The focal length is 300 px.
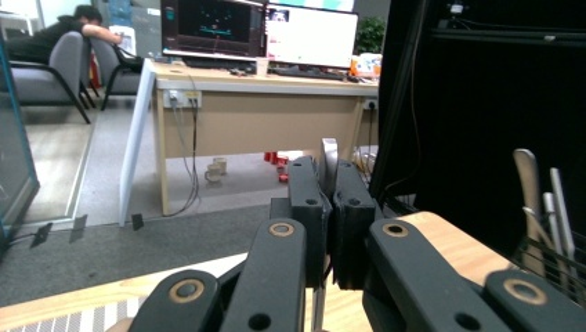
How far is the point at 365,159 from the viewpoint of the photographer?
233.6 centimetres

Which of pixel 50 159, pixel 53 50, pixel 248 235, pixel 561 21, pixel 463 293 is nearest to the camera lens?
pixel 463 293

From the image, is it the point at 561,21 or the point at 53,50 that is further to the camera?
the point at 53,50

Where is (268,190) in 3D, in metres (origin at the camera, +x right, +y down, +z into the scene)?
(-0.158, 0.164, 2.017)

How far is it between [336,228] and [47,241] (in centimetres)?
170.4

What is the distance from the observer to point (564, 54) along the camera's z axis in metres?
0.97

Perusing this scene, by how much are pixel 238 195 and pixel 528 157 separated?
1.71 metres

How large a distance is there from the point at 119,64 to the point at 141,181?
186.8 centimetres

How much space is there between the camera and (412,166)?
1601mm

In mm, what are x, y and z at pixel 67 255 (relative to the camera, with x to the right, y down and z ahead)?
(-967, 384, 1277)

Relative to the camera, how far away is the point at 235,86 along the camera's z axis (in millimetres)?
1484

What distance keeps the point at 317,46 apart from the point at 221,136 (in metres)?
0.93

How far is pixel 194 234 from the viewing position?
150.3 cm

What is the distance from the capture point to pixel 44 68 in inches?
96.50

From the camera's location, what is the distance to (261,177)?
217.8cm

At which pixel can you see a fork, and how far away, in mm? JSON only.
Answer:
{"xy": [329, 162], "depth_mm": 93}

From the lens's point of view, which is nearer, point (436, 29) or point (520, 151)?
point (520, 151)

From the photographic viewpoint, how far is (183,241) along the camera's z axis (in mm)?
1442
